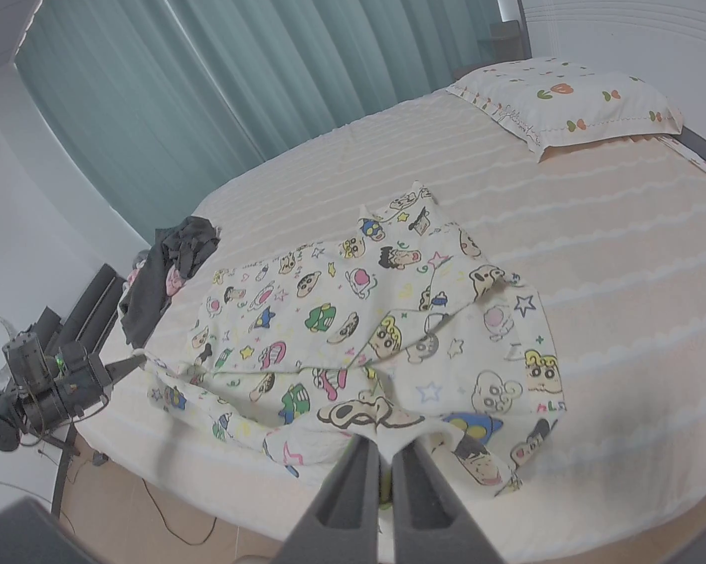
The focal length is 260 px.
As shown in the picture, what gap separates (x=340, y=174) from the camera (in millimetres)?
700

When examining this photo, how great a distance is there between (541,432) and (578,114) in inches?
21.73

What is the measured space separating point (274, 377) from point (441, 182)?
44.0 centimetres

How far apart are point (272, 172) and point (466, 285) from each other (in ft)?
3.59

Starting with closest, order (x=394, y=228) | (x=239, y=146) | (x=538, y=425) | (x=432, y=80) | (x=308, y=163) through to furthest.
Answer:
(x=538, y=425)
(x=394, y=228)
(x=308, y=163)
(x=432, y=80)
(x=239, y=146)

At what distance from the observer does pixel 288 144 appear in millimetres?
1567

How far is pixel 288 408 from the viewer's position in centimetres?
27.9

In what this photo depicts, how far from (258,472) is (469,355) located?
0.27m

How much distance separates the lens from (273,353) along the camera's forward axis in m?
0.35

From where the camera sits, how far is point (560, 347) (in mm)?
192

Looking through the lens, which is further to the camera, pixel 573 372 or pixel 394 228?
pixel 394 228

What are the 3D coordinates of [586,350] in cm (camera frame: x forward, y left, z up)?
(17.7, -21.5, -6.2)

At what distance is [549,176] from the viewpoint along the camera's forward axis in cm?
34.6

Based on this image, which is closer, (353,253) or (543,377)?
(543,377)

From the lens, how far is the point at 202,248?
30.27 inches

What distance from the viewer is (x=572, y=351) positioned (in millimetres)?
184

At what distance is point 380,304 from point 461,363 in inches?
4.85

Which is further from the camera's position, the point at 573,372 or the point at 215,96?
the point at 215,96

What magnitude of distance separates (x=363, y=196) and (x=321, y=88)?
1.22 m

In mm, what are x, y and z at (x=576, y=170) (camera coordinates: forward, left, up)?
(328, -377, 199)

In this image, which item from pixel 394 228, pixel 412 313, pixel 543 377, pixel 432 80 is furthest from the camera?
pixel 432 80

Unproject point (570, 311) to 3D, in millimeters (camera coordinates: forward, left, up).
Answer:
(207, -220, -28)

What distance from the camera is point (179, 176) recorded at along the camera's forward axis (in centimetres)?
176.0
